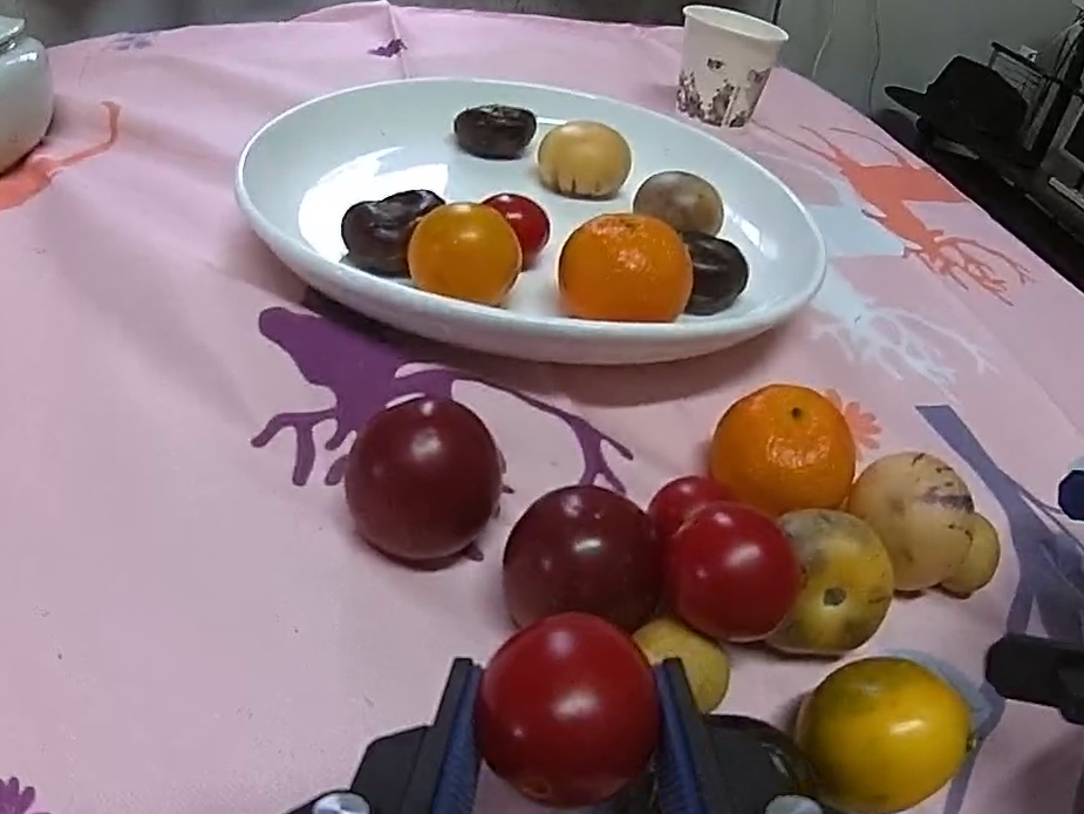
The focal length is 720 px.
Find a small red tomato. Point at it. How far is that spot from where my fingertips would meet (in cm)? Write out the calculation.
Where the fingertips would meet: at (562, 681), depth ≈ 13.1 cm
Small red tomato: at (566, 720), depth ≈ 9.9 cm
Forward = object depth − fingertip depth = 9.9 − 13.1 = -3.2 cm
Right of the fingertips ≈ 0.1 cm
Down from the fingertips ≈ -0.3 cm
Straight-line distance = √(forward² + right² + down²) = √((-3.2)² + 0.1² + (-0.3)²) = 3.2 cm
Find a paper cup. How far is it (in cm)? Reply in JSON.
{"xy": [729, 53], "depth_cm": 38.9}
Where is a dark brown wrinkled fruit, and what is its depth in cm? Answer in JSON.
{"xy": [495, 133], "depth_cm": 33.1}
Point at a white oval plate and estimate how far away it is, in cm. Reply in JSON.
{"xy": [384, 137], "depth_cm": 32.5}
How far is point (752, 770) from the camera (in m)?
0.09
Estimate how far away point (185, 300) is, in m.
0.22
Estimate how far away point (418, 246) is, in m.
0.22
